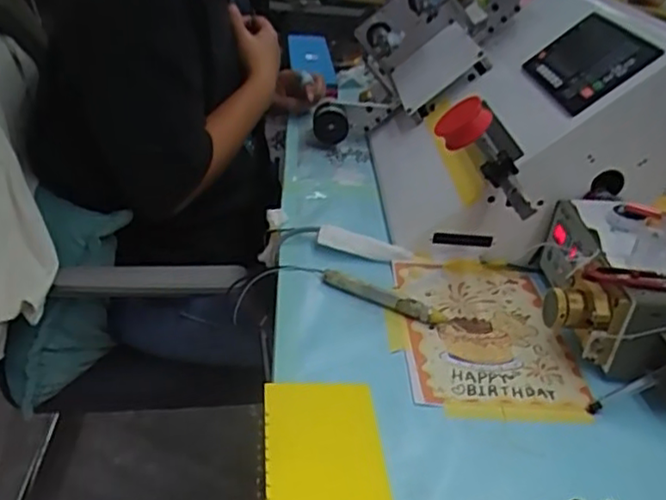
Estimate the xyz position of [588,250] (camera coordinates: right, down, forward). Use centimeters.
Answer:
(22.5, 0.1, 59.5)

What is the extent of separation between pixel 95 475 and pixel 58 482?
0.233 ft

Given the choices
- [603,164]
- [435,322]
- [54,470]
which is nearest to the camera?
[435,322]

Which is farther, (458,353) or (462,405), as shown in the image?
(458,353)

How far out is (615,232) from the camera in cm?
62.5

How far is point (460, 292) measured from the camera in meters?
0.669

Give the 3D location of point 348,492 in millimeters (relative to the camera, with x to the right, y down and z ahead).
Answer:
(10, 157, 421)

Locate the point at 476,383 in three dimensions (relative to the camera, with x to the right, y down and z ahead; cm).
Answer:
(11.8, 11.0, 54.6)

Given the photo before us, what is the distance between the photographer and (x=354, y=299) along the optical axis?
63.1cm

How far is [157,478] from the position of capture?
126.7 centimetres

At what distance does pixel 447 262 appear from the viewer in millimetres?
706

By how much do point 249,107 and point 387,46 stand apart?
1.051 feet

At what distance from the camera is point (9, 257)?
777mm

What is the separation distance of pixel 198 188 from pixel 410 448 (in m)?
0.508

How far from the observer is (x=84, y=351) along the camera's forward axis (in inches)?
35.15

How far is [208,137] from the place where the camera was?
91.3 centimetres

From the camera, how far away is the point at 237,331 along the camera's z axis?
918 millimetres

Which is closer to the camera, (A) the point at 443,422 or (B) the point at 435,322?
(A) the point at 443,422

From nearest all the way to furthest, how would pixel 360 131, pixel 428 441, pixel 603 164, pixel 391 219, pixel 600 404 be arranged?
pixel 428 441 < pixel 600 404 < pixel 603 164 < pixel 391 219 < pixel 360 131

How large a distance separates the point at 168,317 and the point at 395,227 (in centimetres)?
36.2

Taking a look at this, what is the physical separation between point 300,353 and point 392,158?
1.398 feet

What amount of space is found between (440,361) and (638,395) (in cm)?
15.5

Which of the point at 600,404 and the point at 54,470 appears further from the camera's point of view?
the point at 54,470
